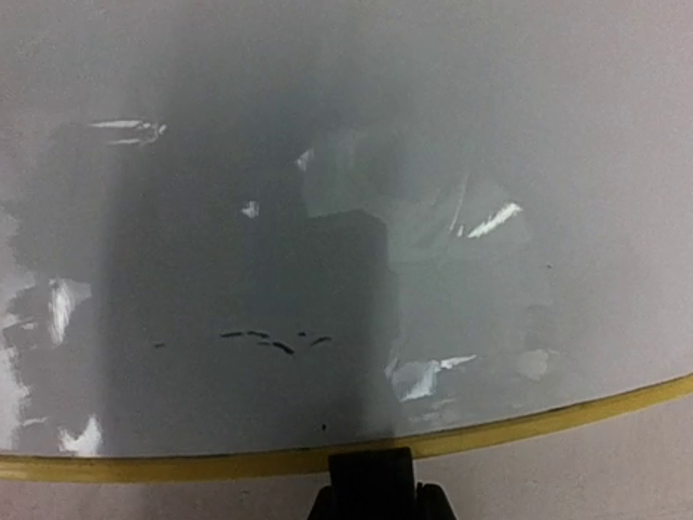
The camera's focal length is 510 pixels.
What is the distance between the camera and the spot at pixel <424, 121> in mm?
Approx. 82 millimetres.
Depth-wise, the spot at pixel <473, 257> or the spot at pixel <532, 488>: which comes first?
The spot at pixel <473, 257>.
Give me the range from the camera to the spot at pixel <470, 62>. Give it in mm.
Approx. 80 millimetres.
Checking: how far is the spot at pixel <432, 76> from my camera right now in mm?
Approx. 80 millimetres.
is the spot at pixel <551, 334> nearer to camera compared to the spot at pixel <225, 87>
No.
